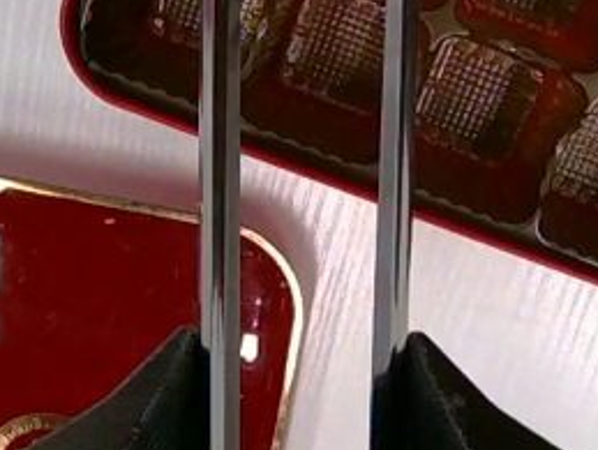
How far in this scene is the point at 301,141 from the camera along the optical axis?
0.237 metres

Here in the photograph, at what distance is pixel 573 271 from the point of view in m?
0.234

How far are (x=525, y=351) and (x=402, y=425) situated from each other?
0.189 metres

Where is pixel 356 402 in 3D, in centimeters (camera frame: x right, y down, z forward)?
(2.0, 6.2, 31.5)

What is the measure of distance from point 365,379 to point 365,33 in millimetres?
121

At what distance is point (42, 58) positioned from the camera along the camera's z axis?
0.289 m

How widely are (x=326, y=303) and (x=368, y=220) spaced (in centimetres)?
3.3

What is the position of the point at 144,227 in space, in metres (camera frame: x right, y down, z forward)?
(-0.051, 0.001, 0.300)

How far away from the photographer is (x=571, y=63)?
0.863 feet

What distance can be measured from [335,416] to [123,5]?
0.515ft

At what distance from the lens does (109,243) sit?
0.995ft

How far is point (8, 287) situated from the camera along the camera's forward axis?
0.314m

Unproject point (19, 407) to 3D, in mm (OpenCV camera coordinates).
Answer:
(-101, 66, 329)

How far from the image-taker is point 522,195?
25.5 cm

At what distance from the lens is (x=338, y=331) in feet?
1.007

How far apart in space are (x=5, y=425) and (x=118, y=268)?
0.080 metres

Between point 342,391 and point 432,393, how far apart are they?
0.677 ft

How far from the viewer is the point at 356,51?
0.270 m
